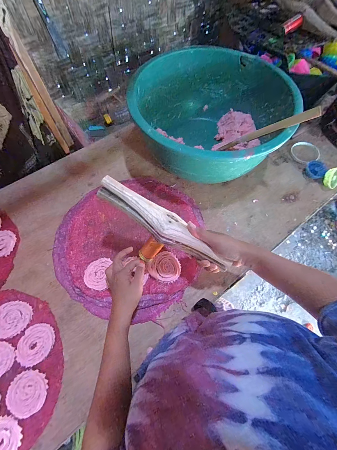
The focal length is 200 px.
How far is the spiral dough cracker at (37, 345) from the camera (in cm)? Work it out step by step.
Endpoints: (48, 324), (21, 366)
Physical size ~ 10.8 cm
Size in the image = sqrt((48 - 21)**2 + (366 - 324)**2) = 50 px
Distance = focal length * physical size / size in the image = 200 * 10.8 / 50 = 43.2 cm
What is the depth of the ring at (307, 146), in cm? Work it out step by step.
Endpoints: (290, 153), (320, 153)
Physical size ~ 10.0 cm
Size in the image = 320 - 290 = 30 px
Distance = focal length * physical size / size in the image = 200 * 10.0 / 30 = 66.7 cm
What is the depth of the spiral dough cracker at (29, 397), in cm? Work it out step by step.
Endpoints: (27, 370), (27, 418)
Physical size ~ 9.5 cm
Size in the image = 418 - 370 = 48 px
Distance = focal length * physical size / size in the image = 200 * 9.5 / 48 = 39.6 cm
